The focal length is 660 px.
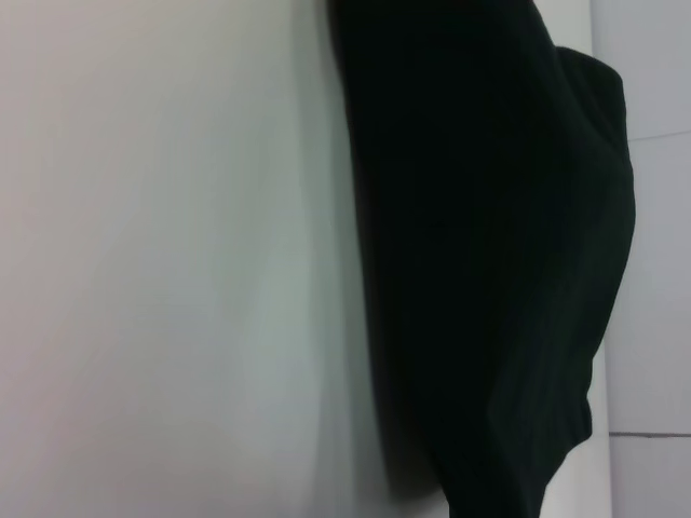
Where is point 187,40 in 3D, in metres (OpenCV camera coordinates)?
(-0.030, -0.045, 0.134)

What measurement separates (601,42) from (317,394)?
935 millimetres

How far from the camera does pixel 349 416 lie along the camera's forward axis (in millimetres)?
182

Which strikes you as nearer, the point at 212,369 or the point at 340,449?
the point at 212,369

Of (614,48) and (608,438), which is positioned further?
(614,48)

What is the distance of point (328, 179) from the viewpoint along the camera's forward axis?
184 millimetres

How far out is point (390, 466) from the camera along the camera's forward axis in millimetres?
203

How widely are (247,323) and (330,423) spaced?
0.04 meters

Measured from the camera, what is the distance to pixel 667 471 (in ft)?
2.46

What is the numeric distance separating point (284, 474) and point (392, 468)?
0.06m

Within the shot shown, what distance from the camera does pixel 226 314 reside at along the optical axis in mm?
137

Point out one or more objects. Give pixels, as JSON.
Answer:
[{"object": "pale counter", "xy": [163, 270]}, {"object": "shirt", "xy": [486, 259]}]

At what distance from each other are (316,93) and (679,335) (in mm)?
746

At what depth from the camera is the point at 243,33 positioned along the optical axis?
0.499 feet

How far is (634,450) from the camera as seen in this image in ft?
2.53

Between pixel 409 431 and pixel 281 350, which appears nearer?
pixel 281 350

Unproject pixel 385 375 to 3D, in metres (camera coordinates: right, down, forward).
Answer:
(0.015, 0.035, 0.207)

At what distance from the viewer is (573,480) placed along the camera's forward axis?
51.9 centimetres
